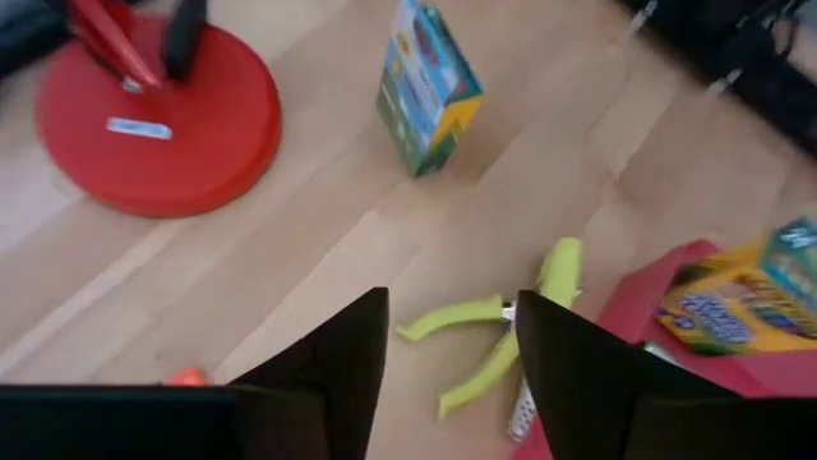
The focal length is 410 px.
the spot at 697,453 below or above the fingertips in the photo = below
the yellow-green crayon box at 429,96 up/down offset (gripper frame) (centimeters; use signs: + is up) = 4.8
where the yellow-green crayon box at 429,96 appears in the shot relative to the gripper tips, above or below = above
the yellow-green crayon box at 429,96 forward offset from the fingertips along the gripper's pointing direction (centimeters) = 17.2
